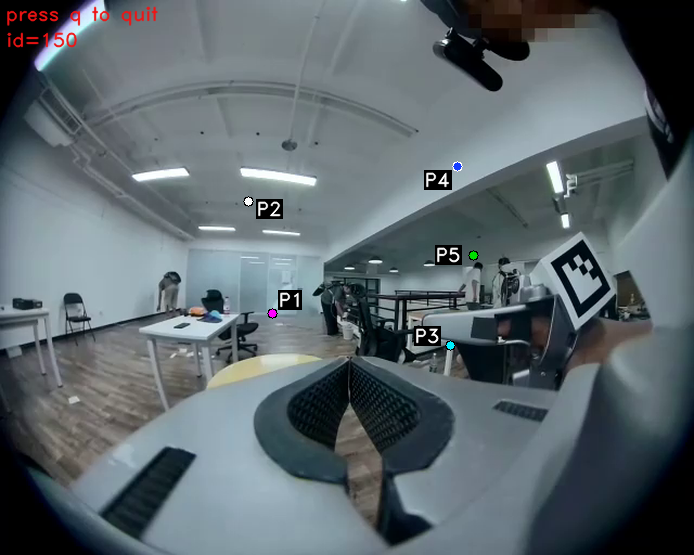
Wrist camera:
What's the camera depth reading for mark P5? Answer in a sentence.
The camera is separated from mark P5 by 19.1 feet.
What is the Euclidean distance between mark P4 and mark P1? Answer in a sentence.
Mark P1 lies at a distance from mark P4 of about 22.0 feet.
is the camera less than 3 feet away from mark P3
no
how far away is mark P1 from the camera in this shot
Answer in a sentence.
The camera is separated from mark P1 by 19.5 feet.
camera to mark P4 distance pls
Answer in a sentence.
Mark P4 lies at roughly 4.7 feet from the camera.
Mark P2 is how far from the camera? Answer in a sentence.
The camera sees mark P2 at a depth of 14.9 feet.
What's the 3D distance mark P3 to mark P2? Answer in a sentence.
Taking depth into account, mark P3 and mark P2 are 20.5 feet apart.
